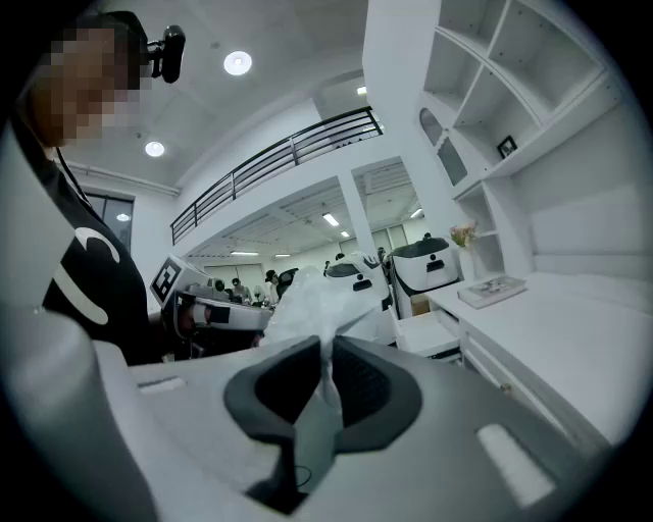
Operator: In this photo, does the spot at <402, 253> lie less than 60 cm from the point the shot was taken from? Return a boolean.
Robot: False
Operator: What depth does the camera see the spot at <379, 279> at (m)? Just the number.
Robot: 1.327
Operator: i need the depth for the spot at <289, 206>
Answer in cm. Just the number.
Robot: 316.7
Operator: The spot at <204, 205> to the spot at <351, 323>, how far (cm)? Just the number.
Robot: 464.2
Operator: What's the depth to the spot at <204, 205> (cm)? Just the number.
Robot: 319.8
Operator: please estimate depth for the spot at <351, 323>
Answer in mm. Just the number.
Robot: 112
